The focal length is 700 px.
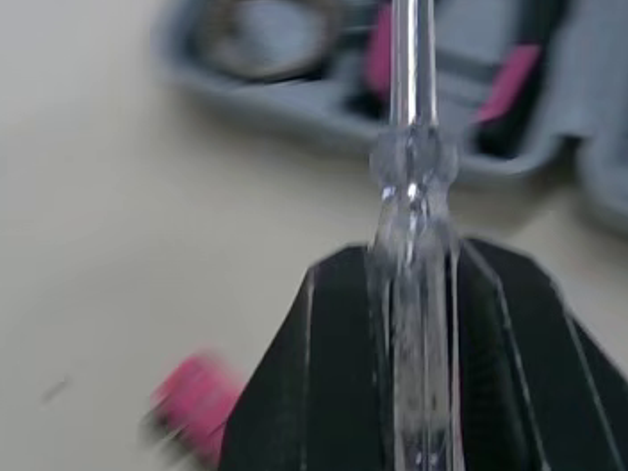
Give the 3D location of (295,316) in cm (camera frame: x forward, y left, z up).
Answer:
(7.8, 0.2, -0.9)

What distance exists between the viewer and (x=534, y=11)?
235 millimetres

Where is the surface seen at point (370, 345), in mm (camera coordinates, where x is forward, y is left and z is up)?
(68, -5, -11)

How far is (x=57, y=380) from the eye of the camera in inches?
8.24

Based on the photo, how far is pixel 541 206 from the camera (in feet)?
0.674

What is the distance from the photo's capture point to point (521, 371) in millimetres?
63

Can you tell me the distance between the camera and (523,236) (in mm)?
201

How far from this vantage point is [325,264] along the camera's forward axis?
0.088 m

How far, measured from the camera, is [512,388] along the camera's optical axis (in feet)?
0.206

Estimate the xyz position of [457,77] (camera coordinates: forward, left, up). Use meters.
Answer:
(0.228, -0.046, 0.051)

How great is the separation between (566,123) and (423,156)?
0.128 meters

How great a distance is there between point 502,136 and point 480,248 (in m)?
0.133

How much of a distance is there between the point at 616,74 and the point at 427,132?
0.142 m

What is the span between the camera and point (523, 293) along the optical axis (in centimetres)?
7.5

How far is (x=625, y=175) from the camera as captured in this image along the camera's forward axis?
194 millimetres

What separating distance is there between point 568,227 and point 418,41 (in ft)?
0.344

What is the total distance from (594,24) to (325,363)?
0.668 feet
